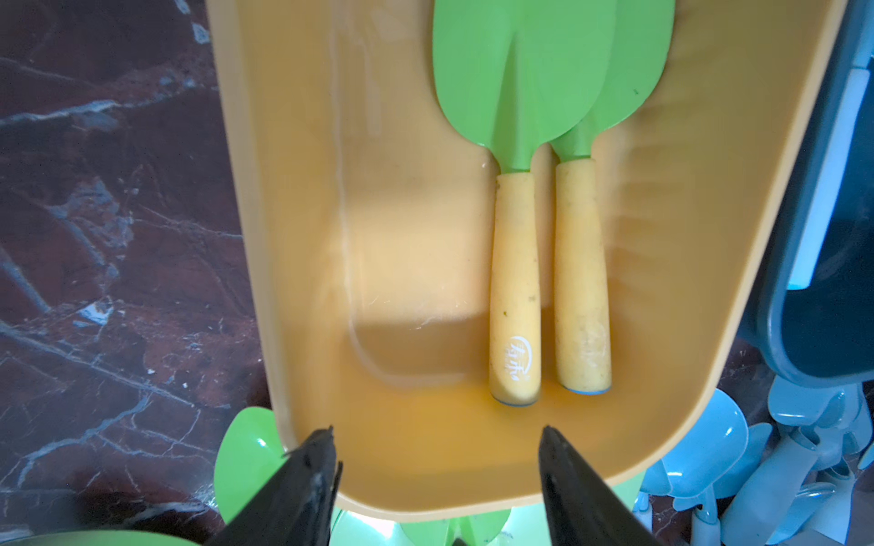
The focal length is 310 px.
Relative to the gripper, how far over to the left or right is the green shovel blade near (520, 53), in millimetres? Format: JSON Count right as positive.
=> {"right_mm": 34}
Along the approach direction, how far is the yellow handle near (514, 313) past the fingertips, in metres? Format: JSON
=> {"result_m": 0.051}
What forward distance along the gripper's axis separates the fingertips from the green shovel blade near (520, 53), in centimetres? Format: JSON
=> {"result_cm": 8.2}
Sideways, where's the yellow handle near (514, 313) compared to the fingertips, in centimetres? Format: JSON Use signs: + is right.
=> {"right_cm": 3.5}
